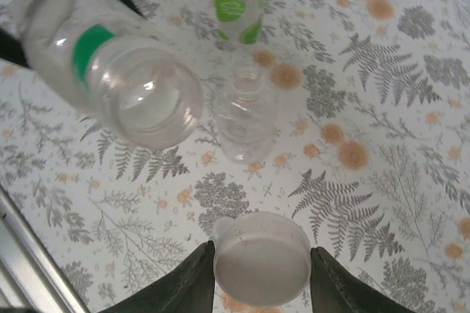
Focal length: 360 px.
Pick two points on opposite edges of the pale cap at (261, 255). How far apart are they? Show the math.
Real size ~ 3.9 cm
Opposite edges: (259, 212), (264, 306)
Apparent size = sqrt((264 - 259)**2 + (306 - 212)**2) = 94 px
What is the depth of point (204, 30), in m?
0.515
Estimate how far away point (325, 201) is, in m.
0.457
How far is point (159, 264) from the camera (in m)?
0.424
